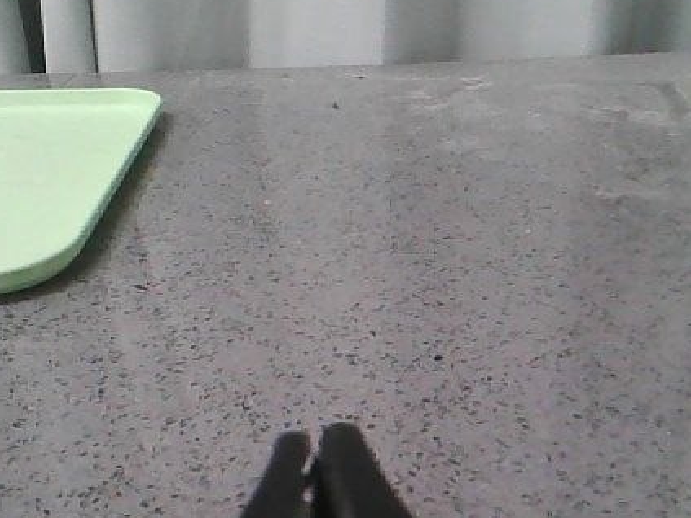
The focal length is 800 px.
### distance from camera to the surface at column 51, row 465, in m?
approx. 0.228 metres

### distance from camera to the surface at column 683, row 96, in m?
approx. 0.538 metres

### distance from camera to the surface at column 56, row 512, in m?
approx. 0.212 metres

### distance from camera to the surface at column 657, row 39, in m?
approx. 0.657 metres

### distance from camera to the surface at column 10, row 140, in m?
approx. 0.478 metres

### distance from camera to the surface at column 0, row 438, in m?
approx. 0.239 metres

